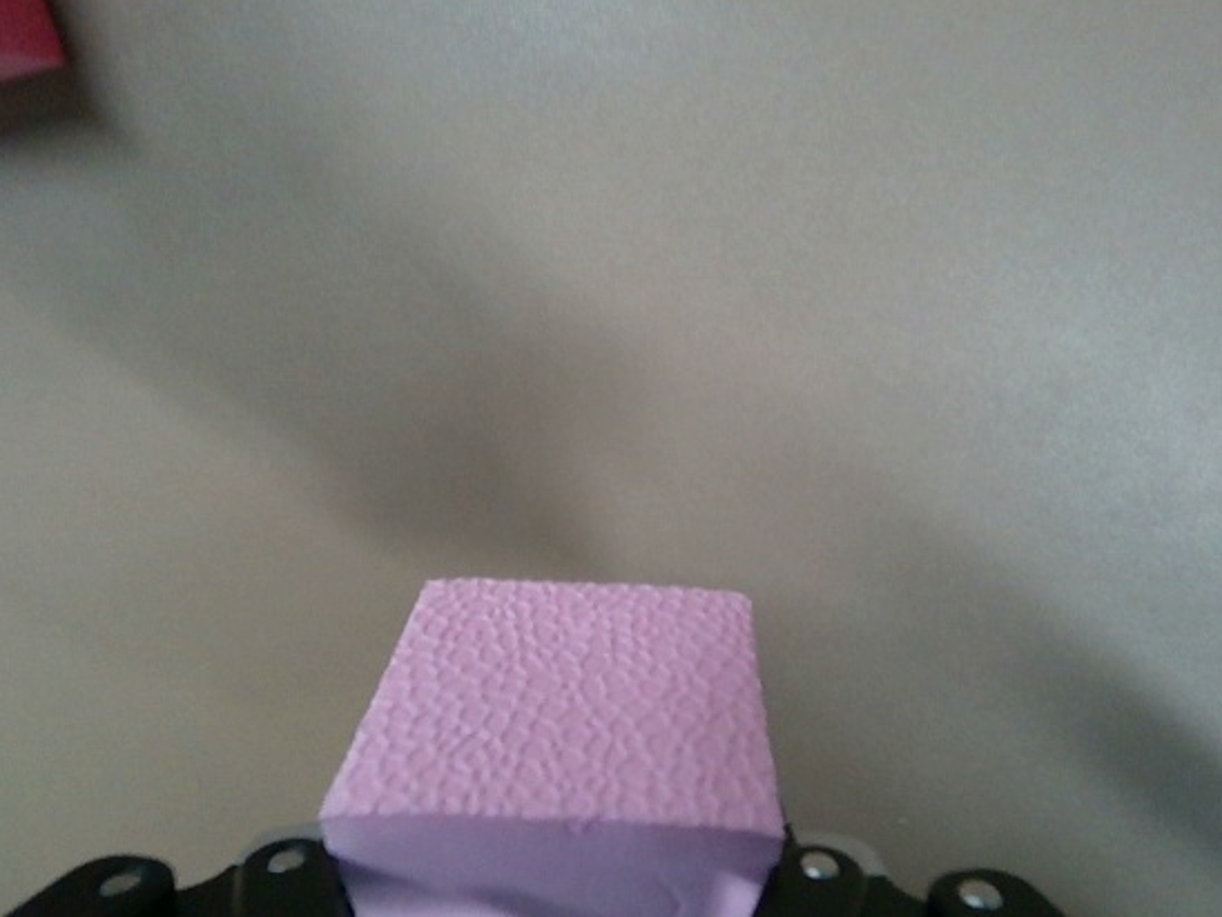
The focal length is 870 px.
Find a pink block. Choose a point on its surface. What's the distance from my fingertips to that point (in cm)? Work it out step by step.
Where the fingertips would meet: at (577, 811), depth ≈ 16.4 cm
Pink block: at (551, 819), depth ≈ 10.8 cm
Forward = object depth − fingertip depth = 10.8 − 16.4 = -5.6 cm
Right of the fingertips ≈ 0.0 cm
Down from the fingertips ≈ -2.0 cm
Straight-line distance = √(forward² + right² + down²) = √((-5.6)² + 0.0² + (-2.0)²) = 5.9 cm
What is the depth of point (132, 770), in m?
0.33
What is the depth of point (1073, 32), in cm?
21.2
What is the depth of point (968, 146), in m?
0.22
